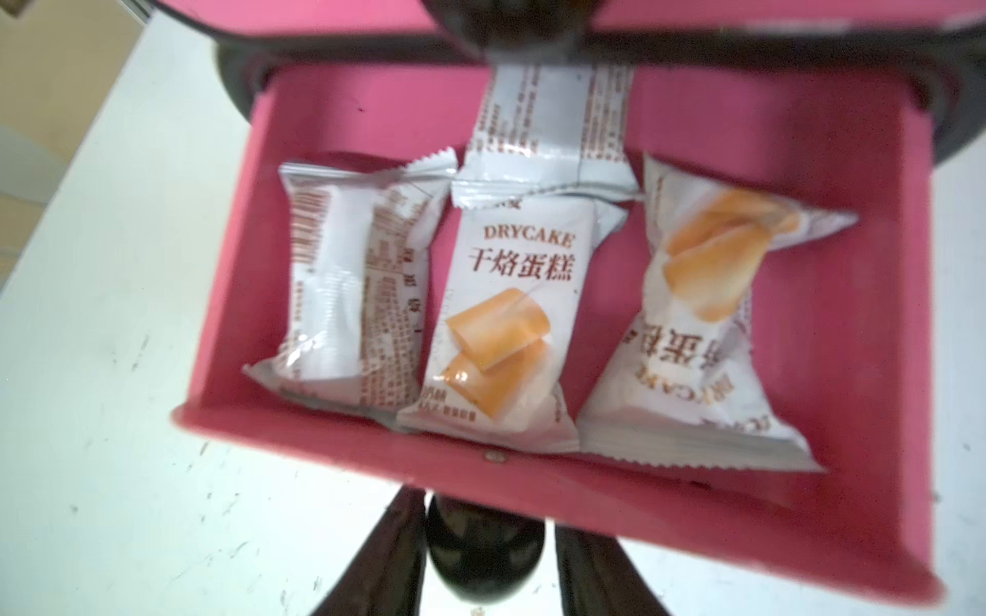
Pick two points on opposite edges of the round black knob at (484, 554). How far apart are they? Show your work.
Physical size ≈ 2.5 cm
Edge pixels: (426, 540), (535, 568)
Size in pixels = √((535 − 426)² + (568 − 540)²) = 113 px
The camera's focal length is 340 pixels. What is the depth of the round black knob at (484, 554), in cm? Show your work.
Distance from the camera = focal length × physical size / size in pixels = 340 × 2.5 / 113 = 7.5 cm
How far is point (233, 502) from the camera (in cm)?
18.4
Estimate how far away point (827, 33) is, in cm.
6.3
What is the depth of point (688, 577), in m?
0.15
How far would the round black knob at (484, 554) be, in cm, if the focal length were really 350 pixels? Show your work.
Distance from the camera = focal length × physical size / size in pixels = 350 × 2.5 / 113 = 7.7 cm
